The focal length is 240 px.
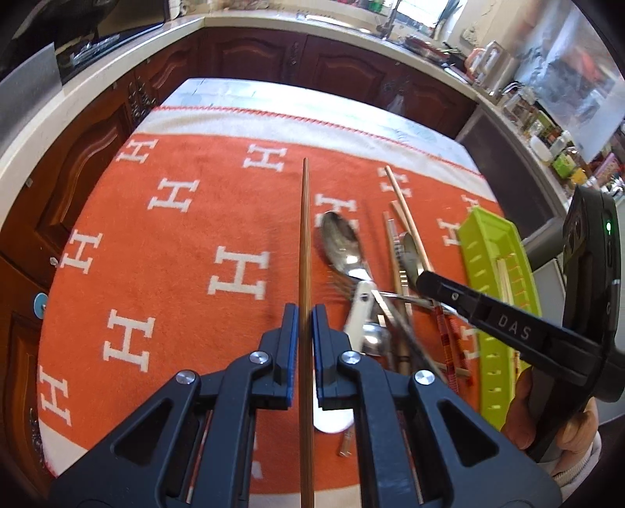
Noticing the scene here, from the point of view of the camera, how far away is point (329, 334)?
9.5 centimetres

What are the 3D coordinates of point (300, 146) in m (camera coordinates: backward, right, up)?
(-0.297, -0.007, 0.131)

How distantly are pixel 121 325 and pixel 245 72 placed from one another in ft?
2.753

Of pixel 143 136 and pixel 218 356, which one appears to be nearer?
pixel 218 356

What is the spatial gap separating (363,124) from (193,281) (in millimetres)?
367

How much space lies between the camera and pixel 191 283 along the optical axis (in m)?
0.181

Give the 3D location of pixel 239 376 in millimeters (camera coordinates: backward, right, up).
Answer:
(-67, -21, -42)

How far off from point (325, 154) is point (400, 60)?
68.8 cm

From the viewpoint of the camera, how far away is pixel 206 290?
18.2 cm

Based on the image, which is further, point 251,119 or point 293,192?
point 251,119

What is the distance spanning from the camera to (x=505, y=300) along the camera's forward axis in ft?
0.810

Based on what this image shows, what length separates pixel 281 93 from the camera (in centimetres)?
37.6

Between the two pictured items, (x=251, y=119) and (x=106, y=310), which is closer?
(x=106, y=310)

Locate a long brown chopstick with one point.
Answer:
(305, 235)

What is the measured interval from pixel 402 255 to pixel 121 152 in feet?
1.193

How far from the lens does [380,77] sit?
2.246 ft

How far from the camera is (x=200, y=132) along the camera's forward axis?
0.898 feet

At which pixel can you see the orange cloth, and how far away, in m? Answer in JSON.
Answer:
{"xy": [188, 274], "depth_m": 0.184}

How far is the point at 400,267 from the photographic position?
228 millimetres

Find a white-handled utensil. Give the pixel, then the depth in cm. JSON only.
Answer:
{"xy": [359, 313], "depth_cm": 18.2}
